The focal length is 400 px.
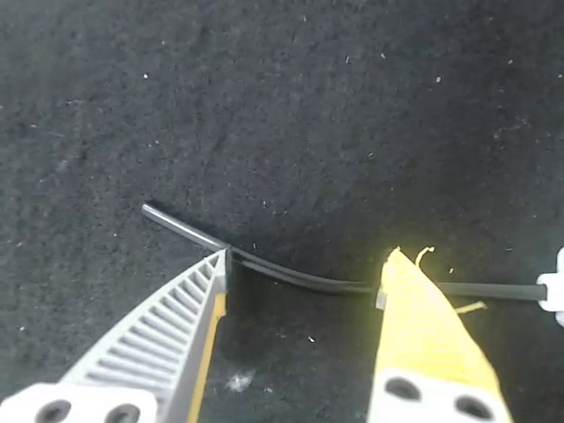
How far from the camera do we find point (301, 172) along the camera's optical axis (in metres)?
0.129

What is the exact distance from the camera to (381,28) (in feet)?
0.423

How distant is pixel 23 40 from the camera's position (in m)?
0.124

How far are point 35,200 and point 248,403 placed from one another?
0.308ft

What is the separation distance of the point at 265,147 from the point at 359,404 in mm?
90

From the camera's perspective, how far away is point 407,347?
0.088 m

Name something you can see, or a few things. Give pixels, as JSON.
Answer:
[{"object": "cable", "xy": [184, 227]}]

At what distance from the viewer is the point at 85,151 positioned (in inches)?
4.95

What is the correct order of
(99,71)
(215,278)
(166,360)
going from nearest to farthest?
1. (166,360)
2. (215,278)
3. (99,71)

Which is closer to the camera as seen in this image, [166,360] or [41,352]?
[166,360]

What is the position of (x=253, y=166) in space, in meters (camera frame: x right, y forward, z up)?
(-0.006, 0.128, 0.012)

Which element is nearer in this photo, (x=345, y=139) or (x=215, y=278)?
(x=215, y=278)

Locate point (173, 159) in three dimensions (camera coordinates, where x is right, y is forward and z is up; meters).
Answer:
(-0.031, 0.127, 0.015)

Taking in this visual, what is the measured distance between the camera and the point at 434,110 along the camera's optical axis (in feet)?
0.427

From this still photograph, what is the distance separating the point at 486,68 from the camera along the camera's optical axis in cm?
13.1

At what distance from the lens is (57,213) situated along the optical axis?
12.6 cm

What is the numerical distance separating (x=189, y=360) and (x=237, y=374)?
0.055 m

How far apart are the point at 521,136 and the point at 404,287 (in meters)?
0.070
